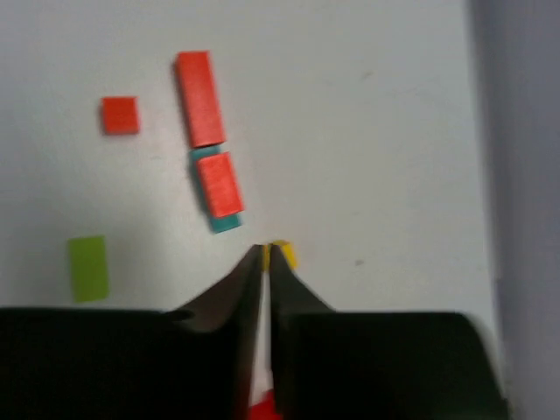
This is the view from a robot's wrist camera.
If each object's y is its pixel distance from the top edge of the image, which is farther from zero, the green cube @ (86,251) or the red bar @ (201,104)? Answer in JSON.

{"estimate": "the green cube"}

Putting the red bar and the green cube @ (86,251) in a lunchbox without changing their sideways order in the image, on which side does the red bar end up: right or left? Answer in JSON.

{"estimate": "right"}

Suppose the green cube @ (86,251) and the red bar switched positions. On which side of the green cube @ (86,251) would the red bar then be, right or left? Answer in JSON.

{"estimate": "left"}

